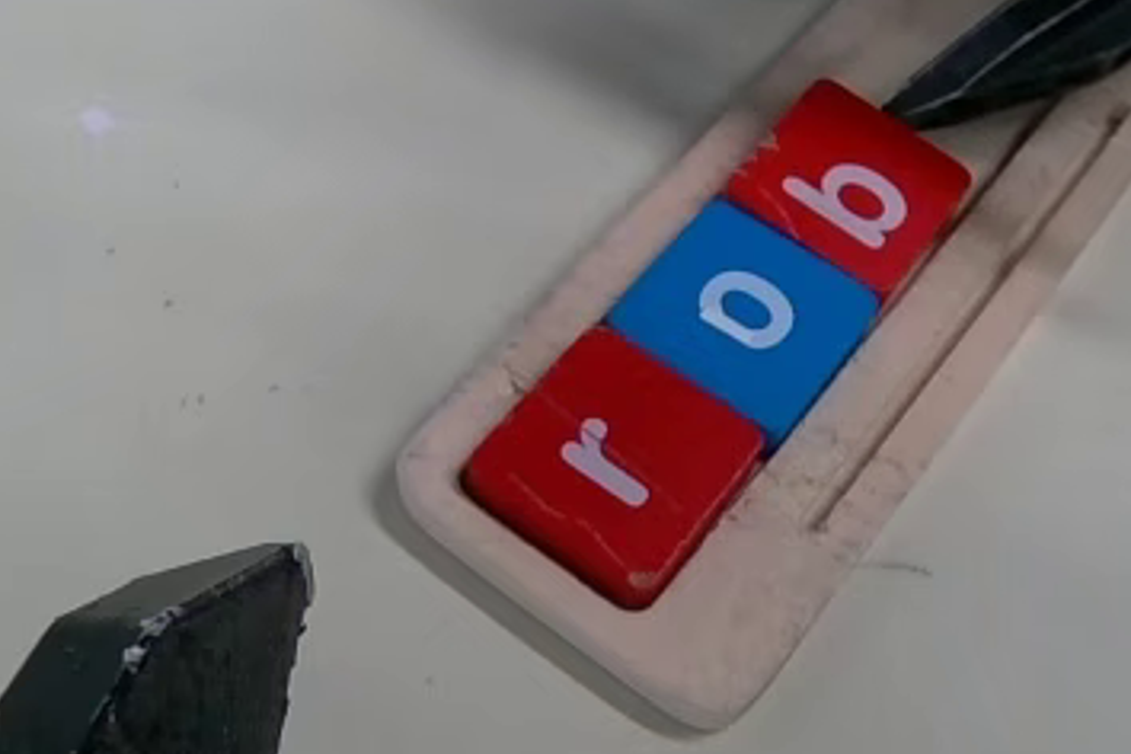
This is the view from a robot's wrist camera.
- more distant: the red tile @ [615, 464] or the pale wooden tray @ [1055, 167]: the pale wooden tray
- breadth of the red tile @ [615, 464]: 3.1cm
- the pale wooden tray @ [1055, 167]–the red tile @ [615, 464] distance: 9.8cm
